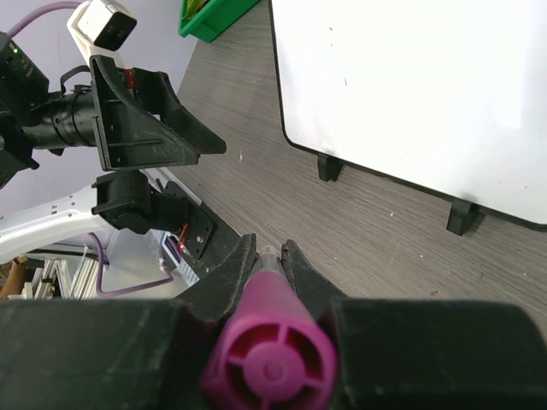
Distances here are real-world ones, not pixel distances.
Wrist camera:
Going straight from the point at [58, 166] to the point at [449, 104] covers 771 millimetres.
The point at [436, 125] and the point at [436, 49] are 53 millimetres apart.
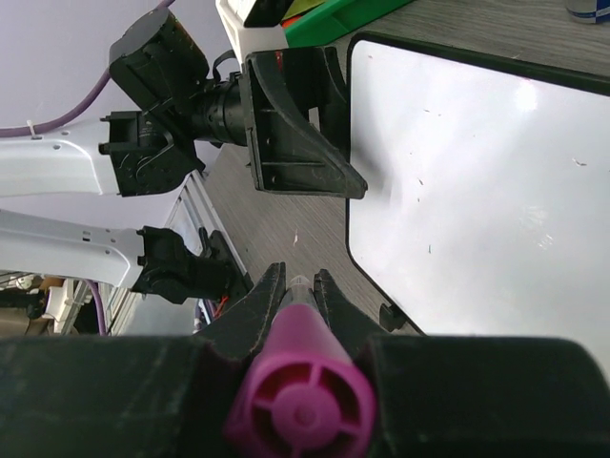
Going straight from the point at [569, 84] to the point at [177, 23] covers 268 millimetres.
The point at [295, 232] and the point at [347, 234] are 132 millimetres apart.
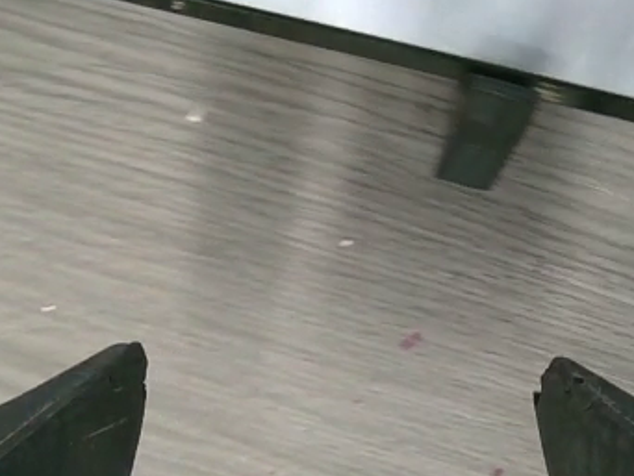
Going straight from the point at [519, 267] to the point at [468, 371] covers 34 millimetres.
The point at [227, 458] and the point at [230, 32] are 129 millimetres apart.
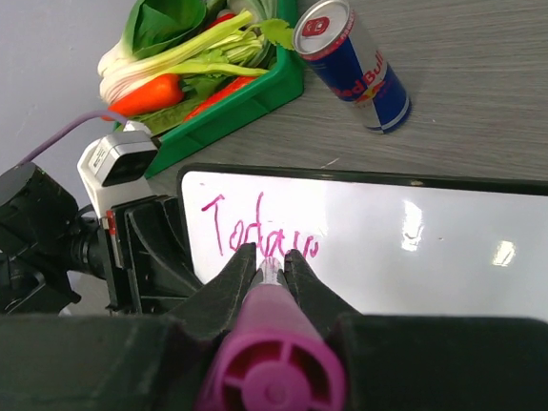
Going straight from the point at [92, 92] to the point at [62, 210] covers 407 millimetres.
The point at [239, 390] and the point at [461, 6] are 428 millimetres apart.
